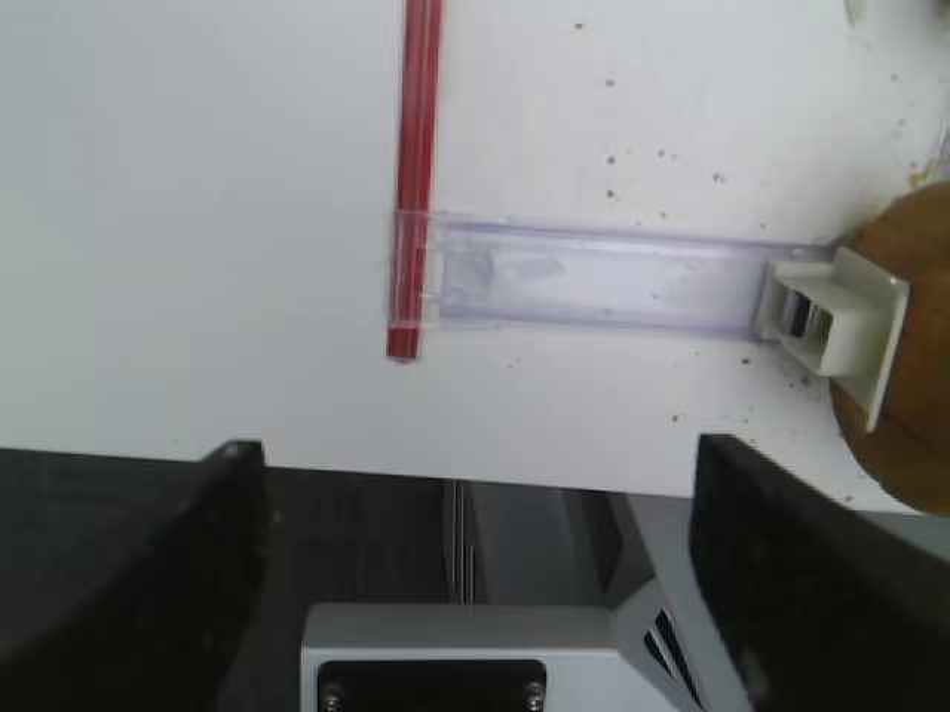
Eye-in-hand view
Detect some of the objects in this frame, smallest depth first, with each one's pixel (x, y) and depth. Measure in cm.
brown round object: [907, 453]; 19.5 cm
red pencil: [423, 104]; 22.0 cm

